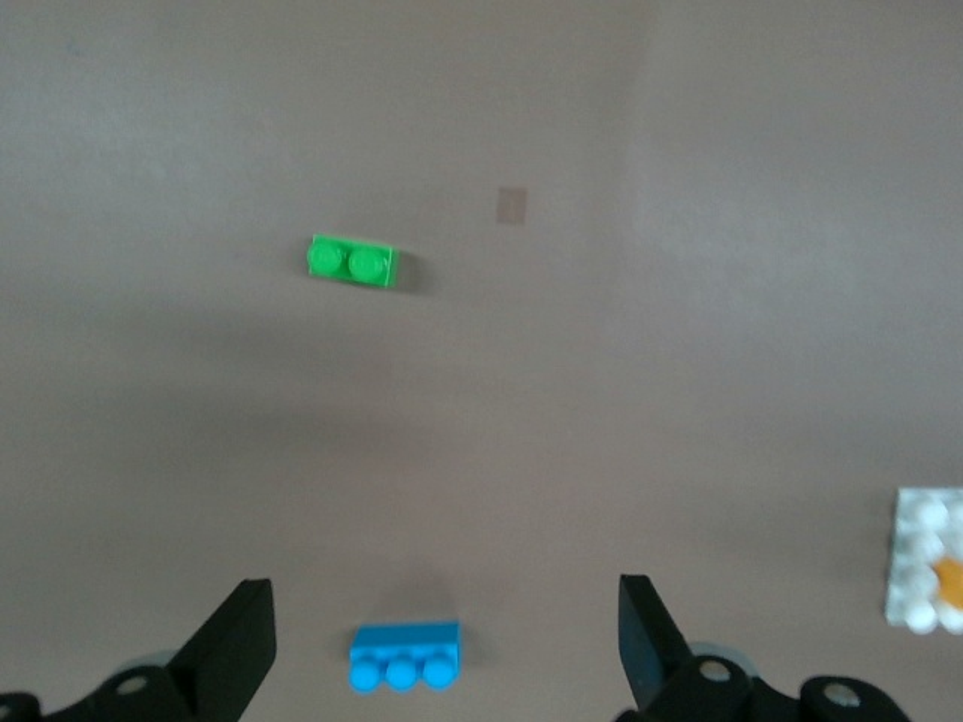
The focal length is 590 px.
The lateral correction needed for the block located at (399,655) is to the left.
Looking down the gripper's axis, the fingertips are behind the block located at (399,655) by 32 cm.
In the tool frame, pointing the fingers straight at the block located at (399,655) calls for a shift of 7 cm left and 22 cm down.
